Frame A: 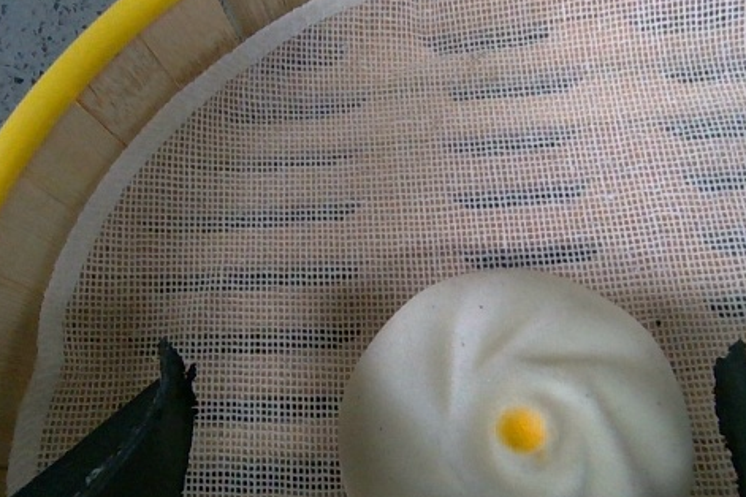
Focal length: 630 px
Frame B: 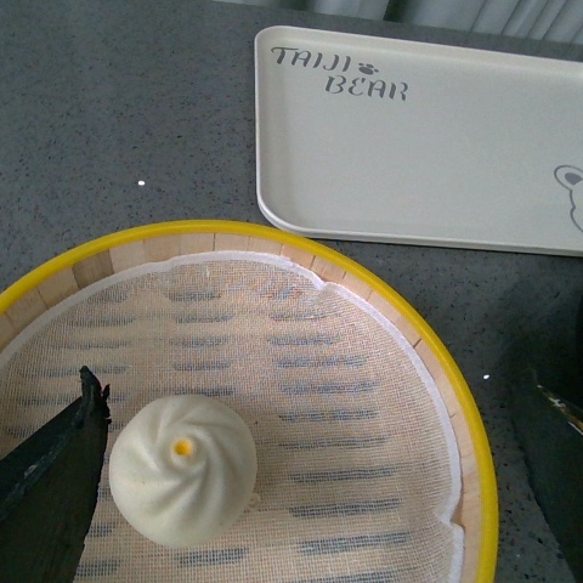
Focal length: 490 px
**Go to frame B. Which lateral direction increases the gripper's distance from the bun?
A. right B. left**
A

